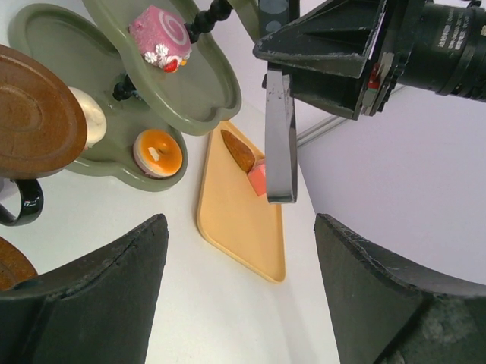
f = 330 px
- will need to grip the orange donut, how wide is it
Tell me briefly.
- Looks like 7.0 cm.
- Is the orange-yellow rectangular tray nearer to the camera than the orange donut, or the other way round? Tell me briefly.
- The orange donut is nearer.
- How far from the camera would you say the pink swirl cake is? Tell me briefly.
- It's 31.0 cm away.
